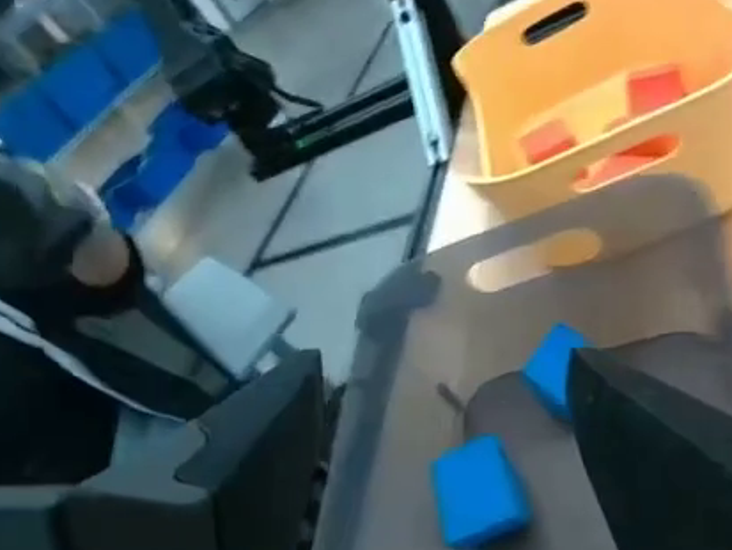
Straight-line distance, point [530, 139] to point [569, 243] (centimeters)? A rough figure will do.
It's about 14 cm.
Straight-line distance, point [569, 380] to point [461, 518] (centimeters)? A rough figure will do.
It's about 14 cm.
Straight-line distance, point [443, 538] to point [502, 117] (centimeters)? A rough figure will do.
It's about 28 cm.
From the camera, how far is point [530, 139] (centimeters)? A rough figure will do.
Around 36 cm.
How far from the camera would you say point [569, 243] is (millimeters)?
That's 243 mm.
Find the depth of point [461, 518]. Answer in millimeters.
It's roughly 219 mm from the lens.
